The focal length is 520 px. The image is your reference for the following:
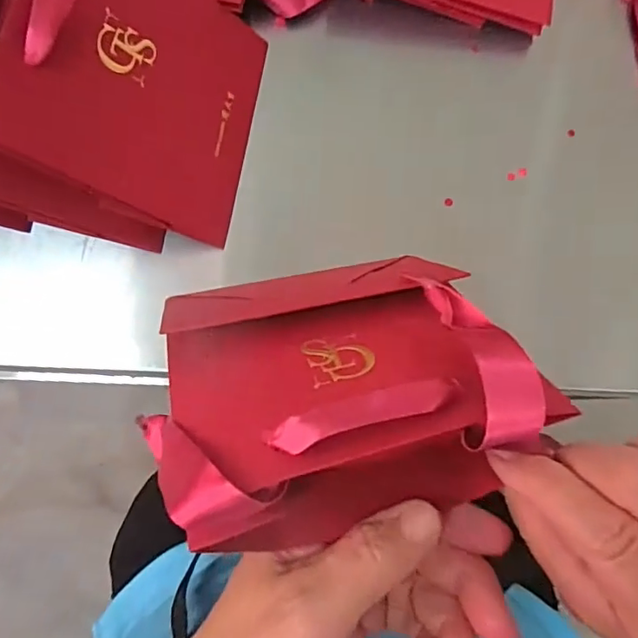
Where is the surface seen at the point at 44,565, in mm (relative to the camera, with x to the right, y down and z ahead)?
(-584, 514, 1096)

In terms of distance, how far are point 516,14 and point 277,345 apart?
27.9cm

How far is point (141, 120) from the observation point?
246 mm

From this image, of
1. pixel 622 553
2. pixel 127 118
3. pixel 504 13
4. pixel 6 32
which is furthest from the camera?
pixel 504 13

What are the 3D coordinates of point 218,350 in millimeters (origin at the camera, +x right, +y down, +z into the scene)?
(-42, 12, 210)

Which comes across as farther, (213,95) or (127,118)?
(213,95)

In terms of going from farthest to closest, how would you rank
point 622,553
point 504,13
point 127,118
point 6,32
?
point 504,13 → point 127,118 → point 6,32 → point 622,553

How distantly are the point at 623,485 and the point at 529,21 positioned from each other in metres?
0.296

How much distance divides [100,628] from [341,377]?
355 mm

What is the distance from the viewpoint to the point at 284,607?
0.598ft

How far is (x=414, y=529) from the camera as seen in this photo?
193mm

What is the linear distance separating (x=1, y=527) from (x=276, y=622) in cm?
110.2

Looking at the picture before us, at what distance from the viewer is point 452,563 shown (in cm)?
20.9

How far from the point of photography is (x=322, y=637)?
0.575 ft

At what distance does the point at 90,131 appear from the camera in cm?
22.8

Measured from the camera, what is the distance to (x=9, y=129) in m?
0.202

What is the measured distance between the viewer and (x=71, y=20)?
0.209 meters

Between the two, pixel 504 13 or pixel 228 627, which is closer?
pixel 228 627

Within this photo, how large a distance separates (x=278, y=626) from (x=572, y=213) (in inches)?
17.83

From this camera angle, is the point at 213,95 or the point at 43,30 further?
the point at 213,95

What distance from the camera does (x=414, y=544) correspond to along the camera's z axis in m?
0.189

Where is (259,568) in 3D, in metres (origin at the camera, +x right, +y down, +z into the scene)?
(-0.023, 0.089, 0.198)

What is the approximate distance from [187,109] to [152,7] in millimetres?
54
